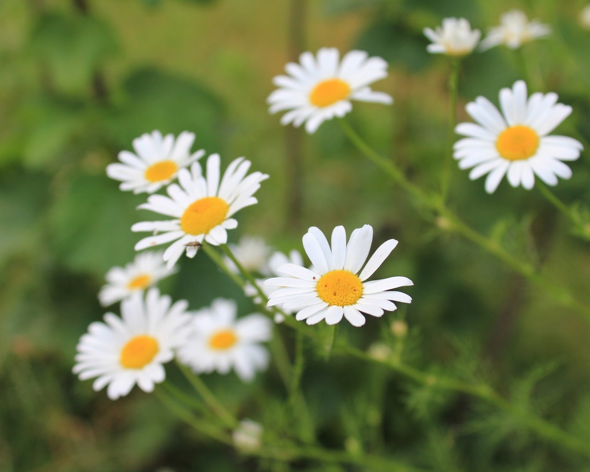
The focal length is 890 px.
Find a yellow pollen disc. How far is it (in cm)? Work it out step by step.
Location: (204, 215)
Edges: (181, 228), (226, 203)
Apparent size = sqrt((226 - 181)^2 + (228 - 203)^2) = 51 px
Physical size ≈ 1.4 cm
Depth = focal length * physical size / apparent size = 890 * 1.4 / 51 = 24.4 cm
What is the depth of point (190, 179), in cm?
25.2
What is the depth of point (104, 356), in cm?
26.7
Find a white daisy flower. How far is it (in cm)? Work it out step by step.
Location: (338, 279)
Edges: (265, 282), (409, 279)
Apparent size = sqrt((409 - 265)^2 + (282 - 279)^2) = 144 px
Physical size ≈ 3.6 cm
Depth = focal length * physical size / apparent size = 890 * 3.6 / 144 = 22.2 cm
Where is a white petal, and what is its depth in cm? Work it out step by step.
Location: (377, 259)
Edges: (360, 280), (394, 239)
Apparent size = sqrt((394 - 360)^2 + (280 - 239)^2) = 53 px
Physical size ≈ 1.3 cm
Depth = focal length * physical size / apparent size = 890 * 1.3 / 53 = 21.8 cm
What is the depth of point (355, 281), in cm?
22.2
